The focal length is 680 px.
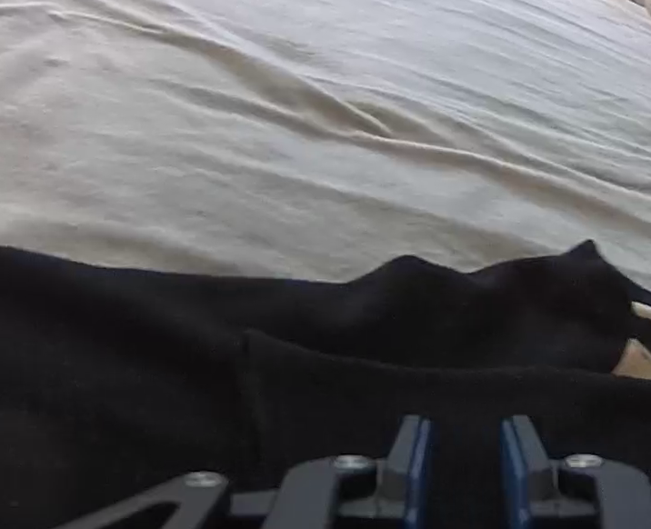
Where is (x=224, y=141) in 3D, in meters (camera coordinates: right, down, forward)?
(-0.043, -0.051, 0.279)

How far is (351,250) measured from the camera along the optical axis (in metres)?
0.243

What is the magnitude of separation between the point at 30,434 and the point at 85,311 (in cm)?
4.2

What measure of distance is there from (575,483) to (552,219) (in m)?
0.230

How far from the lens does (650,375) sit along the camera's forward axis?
215 mm

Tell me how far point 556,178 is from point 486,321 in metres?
0.158

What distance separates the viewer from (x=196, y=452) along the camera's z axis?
15.0cm

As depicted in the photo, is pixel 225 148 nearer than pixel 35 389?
No

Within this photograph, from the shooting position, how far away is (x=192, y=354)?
172 millimetres

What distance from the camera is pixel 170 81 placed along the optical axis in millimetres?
310

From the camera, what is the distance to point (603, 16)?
3.087 ft

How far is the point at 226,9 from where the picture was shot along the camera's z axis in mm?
418

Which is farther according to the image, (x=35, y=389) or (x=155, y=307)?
(x=155, y=307)

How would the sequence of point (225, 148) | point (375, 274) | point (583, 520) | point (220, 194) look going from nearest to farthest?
point (583, 520) < point (375, 274) < point (220, 194) < point (225, 148)

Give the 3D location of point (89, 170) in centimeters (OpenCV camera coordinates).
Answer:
(-8.6, -3.3, 23.5)

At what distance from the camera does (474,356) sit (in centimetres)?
20.4

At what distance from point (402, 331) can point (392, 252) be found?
2.11 inches
